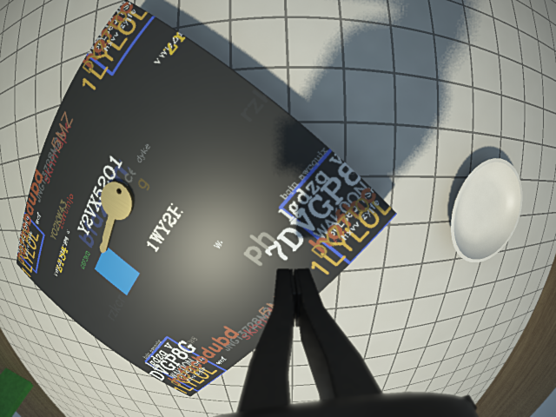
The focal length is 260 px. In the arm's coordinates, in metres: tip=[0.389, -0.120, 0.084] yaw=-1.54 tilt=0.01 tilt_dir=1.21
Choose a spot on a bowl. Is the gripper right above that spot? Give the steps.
Bowl: pixel (486, 210)
Going straight down, the gripper lands at: (288, 250)
Error right in the picture ~ 0.177 m
Error up in the picture ~ 0.019 m
Picture right, in the arm's axes = (cos(yaw), sin(yaw)) = (cos(-1.54), sin(-1.54)) = (0.031, -1.000)
Picture up, in the arm's axes = (-sin(yaw), cos(yaw)) = (1.000, 0.031)
Move = error right * picture right + error up * picture up = 0.177 * (0.031, -1.000) + 0.019 * (1.000, 0.031) = (0.024, -0.176) m
Target = tip + move = (0.389, -0.120) + (0.024, -0.176) = (0.413, -0.296) m
Distance to move = sqrt(0.024**2 + (-0.176)**2) = 0.178 m
Lined up (within 0.02 m)? 0.178 >= 0.02, so no
